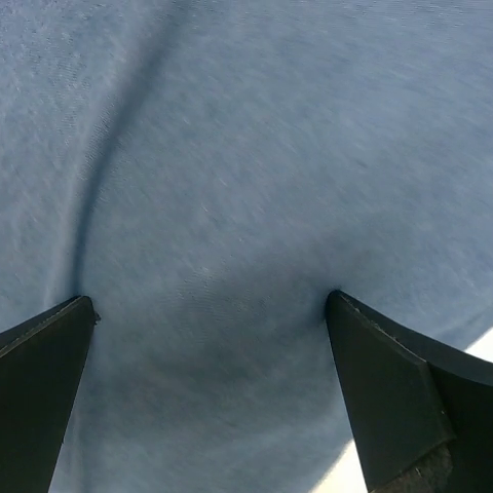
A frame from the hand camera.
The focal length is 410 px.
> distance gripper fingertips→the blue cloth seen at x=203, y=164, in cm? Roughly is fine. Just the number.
5
